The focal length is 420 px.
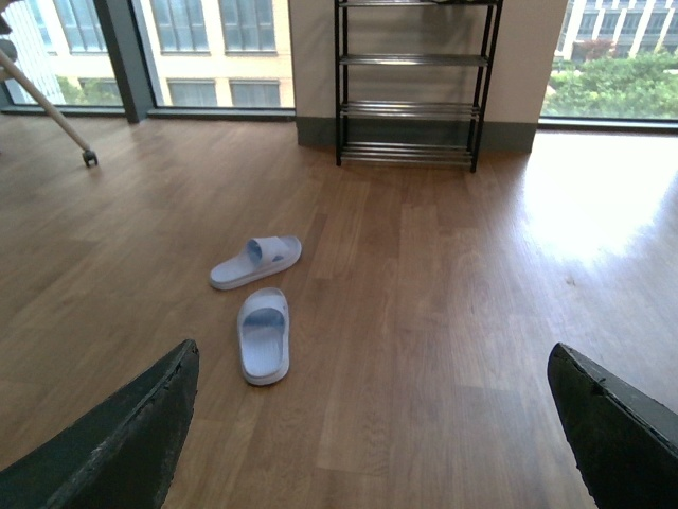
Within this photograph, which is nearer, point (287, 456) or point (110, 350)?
point (287, 456)

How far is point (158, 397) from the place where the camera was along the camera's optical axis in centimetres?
7.9

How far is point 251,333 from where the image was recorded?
2.557 feet

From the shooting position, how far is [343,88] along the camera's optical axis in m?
1.597

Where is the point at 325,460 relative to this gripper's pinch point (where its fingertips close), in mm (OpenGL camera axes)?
(-28, -267, -503)

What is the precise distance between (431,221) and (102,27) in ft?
5.723

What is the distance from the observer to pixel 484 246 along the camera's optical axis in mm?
1076

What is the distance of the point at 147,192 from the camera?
136.2 cm

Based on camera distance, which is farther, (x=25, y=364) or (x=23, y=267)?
(x=23, y=267)

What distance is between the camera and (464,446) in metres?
0.616

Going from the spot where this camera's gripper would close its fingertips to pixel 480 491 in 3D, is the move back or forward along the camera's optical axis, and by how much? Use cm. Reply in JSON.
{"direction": "forward", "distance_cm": 46.3}

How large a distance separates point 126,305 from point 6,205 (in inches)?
28.85

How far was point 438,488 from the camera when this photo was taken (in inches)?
22.30

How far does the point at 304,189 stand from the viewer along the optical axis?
4.517ft

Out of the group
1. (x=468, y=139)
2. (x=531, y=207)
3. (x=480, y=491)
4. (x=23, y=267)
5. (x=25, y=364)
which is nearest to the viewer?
(x=480, y=491)

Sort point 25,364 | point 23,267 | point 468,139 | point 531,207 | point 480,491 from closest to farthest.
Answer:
1. point 480,491
2. point 25,364
3. point 23,267
4. point 531,207
5. point 468,139

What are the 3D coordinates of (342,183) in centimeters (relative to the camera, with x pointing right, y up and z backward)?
(1.1, 25.2, -141.0)

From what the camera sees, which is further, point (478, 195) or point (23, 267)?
point (478, 195)

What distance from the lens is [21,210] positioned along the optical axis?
124.7 cm

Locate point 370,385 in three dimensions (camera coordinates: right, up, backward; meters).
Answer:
(0.052, -0.212, -0.710)

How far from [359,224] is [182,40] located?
5.247 ft

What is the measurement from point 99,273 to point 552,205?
1257mm

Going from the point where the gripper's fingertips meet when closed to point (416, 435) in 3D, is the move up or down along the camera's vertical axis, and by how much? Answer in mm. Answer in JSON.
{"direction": "down", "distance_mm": 243}

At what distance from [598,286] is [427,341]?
0.443m

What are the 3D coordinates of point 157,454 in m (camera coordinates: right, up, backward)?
(-0.035, -0.037, -0.080)

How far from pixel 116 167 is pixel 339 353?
1241 millimetres

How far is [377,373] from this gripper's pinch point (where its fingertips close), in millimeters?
658
